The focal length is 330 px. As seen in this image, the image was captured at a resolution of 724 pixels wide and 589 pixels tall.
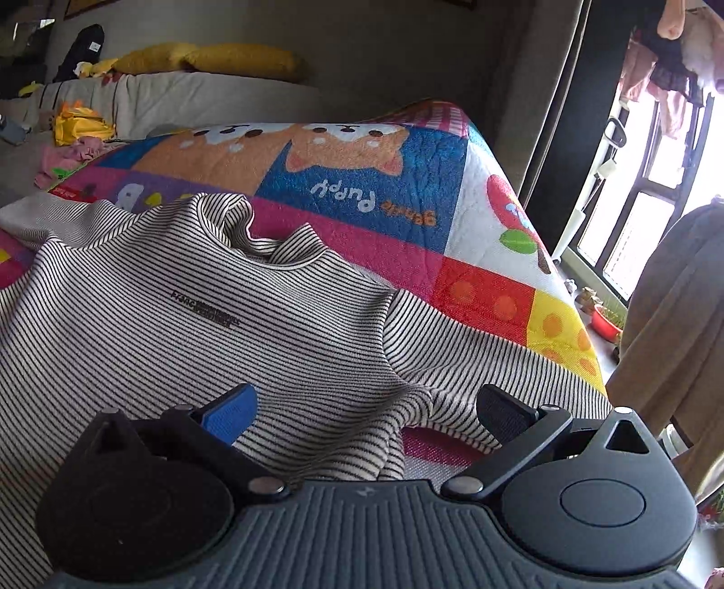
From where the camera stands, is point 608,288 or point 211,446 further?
point 608,288

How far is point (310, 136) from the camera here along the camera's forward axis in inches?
13.23

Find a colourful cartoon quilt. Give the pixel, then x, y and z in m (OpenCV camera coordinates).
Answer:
(371, 181), at (0.007, -0.125, 0.316)

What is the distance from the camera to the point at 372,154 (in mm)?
330

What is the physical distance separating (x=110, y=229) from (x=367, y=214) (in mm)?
254

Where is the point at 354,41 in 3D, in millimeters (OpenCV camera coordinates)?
(-35, -911, 892)

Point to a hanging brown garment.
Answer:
(679, 326)

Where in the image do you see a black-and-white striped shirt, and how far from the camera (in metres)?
(190, 317), 0.203 metres

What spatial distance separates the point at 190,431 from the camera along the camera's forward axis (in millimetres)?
72

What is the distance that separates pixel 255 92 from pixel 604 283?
2616mm

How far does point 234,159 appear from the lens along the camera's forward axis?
1.050 feet

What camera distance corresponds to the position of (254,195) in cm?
30.4

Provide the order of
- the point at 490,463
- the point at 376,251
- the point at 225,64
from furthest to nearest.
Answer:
the point at 225,64, the point at 376,251, the point at 490,463

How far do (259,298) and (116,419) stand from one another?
5.99 inches

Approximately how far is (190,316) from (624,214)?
10.298ft

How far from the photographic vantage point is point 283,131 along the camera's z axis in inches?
13.49

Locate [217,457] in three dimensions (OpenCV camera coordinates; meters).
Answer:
(-0.033, 0.033, 0.065)

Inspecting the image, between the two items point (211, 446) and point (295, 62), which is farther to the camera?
point (295, 62)

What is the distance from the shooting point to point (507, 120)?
0.496 m

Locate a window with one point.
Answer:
(655, 181)

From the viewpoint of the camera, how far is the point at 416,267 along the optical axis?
29.1 centimetres
